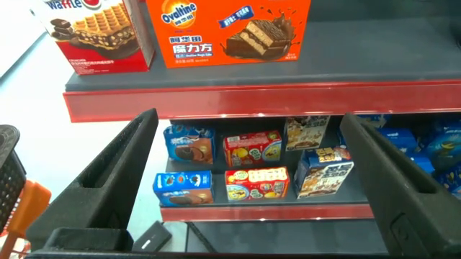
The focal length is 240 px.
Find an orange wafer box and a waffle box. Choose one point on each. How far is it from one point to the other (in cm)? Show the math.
Orange wafer box: pixel (230, 32), depth ≈ 26.1 cm
Waffle box: pixel (94, 32), depth ≈ 25.3 cm
Gap across the image ≈ 14.5 cm
Depth gap = 26.1 − 25.3 = 0.8 cm
Total distance = √(gap across the image² + depth gap²) = √(14.5² + 0.8²) = 14.5 cm
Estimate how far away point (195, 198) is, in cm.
56.1
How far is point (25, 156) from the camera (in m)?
1.323
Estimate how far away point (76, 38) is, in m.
0.258
